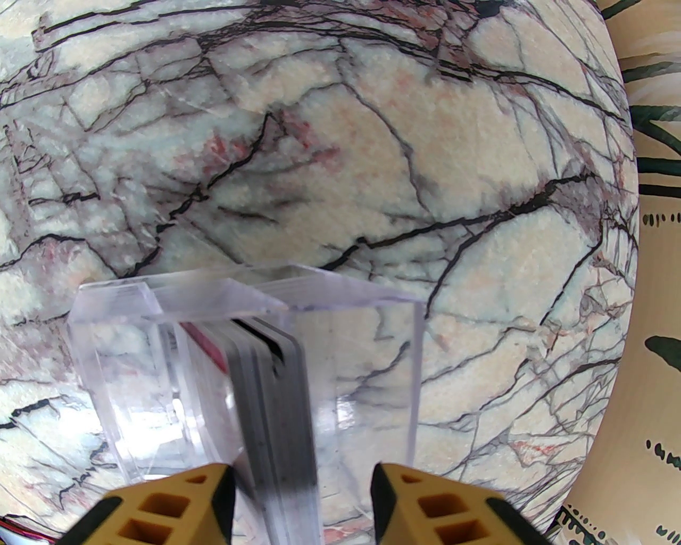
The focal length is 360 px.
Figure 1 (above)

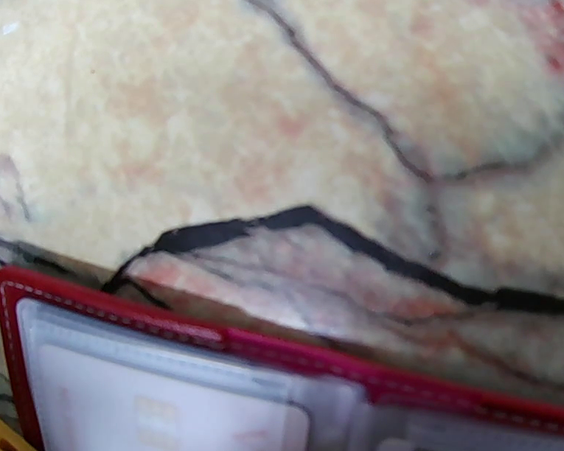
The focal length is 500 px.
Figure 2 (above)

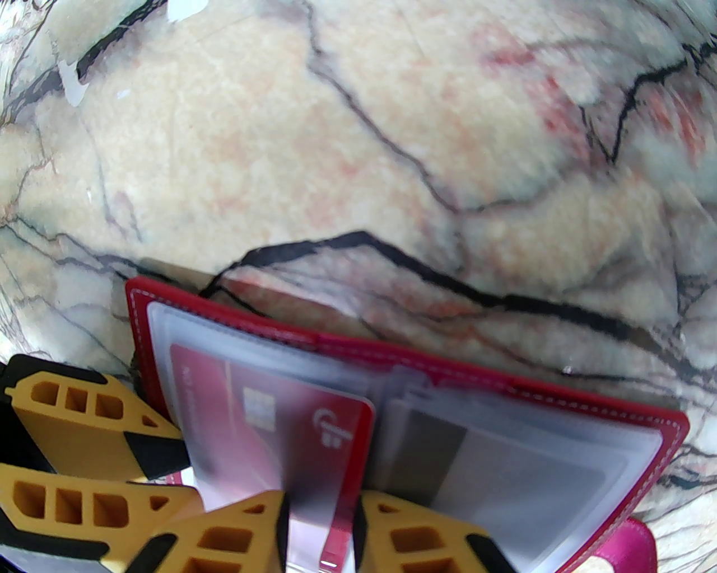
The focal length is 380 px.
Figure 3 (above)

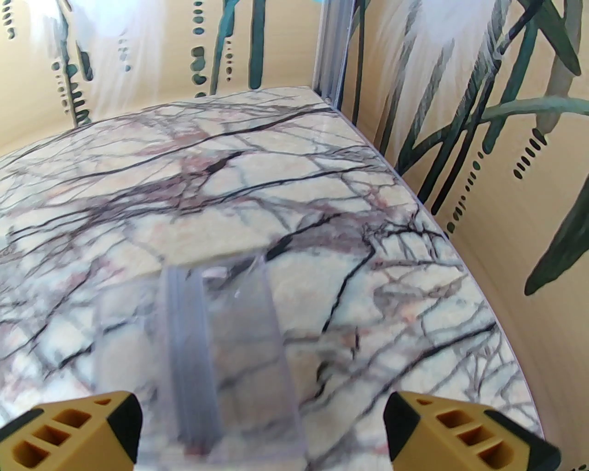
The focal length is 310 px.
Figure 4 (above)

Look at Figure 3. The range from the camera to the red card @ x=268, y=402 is 0.083 meters.
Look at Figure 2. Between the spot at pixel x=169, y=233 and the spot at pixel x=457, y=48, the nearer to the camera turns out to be the spot at pixel x=457, y=48.
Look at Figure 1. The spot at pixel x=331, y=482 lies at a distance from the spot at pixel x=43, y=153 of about 0.216 meters.
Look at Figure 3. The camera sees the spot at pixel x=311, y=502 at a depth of 0.091 meters.
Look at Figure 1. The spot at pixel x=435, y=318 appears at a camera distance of 0.162 meters.
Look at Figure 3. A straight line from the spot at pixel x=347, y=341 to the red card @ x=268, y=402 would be 0.024 meters long.
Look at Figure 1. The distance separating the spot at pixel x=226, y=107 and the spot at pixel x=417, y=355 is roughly 0.140 meters.
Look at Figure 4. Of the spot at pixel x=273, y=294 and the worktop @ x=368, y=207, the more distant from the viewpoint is the worktop @ x=368, y=207.
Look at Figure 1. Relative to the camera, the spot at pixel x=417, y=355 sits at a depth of 0.164 meters.
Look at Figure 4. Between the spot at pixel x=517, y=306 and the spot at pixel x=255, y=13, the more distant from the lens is the spot at pixel x=255, y=13.
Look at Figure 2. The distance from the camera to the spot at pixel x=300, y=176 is 0.075 meters.
